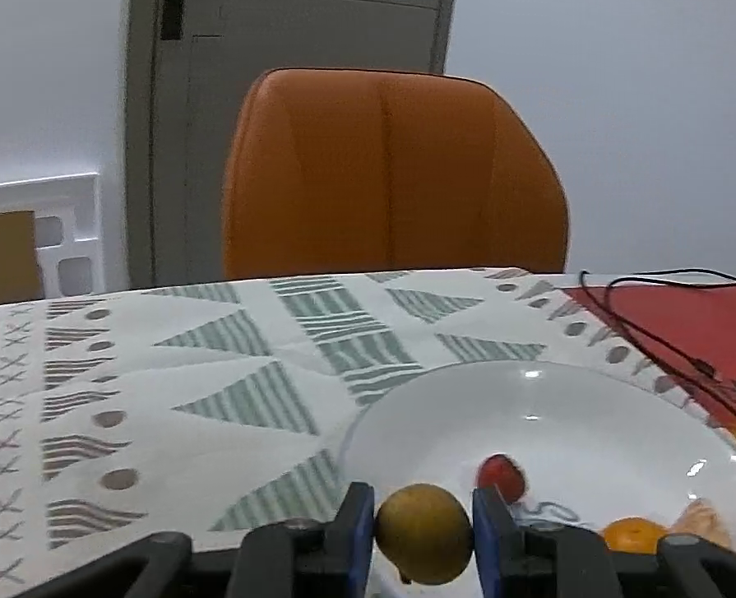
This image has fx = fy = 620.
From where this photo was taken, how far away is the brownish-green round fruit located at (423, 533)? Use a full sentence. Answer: From the lens, the brownish-green round fruit located at (423, 533) is about 12.3 cm away.
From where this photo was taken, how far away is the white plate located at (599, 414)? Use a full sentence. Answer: From the lens, the white plate located at (599, 414) is about 32.2 cm away.
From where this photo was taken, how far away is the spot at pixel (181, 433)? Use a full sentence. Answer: From the lens, the spot at pixel (181, 433) is about 30.8 cm away.
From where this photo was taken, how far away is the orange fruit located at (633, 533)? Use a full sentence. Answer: From the lens, the orange fruit located at (633, 533) is about 22.3 cm away.
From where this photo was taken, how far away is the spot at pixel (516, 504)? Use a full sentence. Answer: From the lens, the spot at pixel (516, 504) is about 28.2 cm away.
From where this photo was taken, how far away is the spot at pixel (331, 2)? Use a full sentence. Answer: From the lens, the spot at pixel (331, 2) is about 154.6 cm away.
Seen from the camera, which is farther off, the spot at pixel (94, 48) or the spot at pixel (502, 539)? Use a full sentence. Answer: Out of the spot at pixel (94, 48) and the spot at pixel (502, 539), the one further from the camera is the spot at pixel (94, 48).
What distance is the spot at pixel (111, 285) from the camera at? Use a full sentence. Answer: The spot at pixel (111, 285) has a depth from the camera of 163.7 cm.
